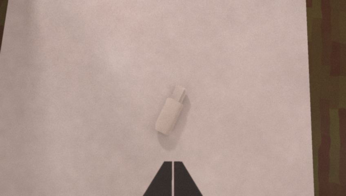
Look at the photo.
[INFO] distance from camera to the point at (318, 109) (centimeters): 21.2
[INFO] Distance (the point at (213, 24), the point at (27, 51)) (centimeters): 19.1
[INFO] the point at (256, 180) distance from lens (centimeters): 19.5
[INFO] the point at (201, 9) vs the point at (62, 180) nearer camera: point at (62, 180)
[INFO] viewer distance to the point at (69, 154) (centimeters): 18.1
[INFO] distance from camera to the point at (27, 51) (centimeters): 18.8
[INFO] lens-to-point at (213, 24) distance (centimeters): 21.0
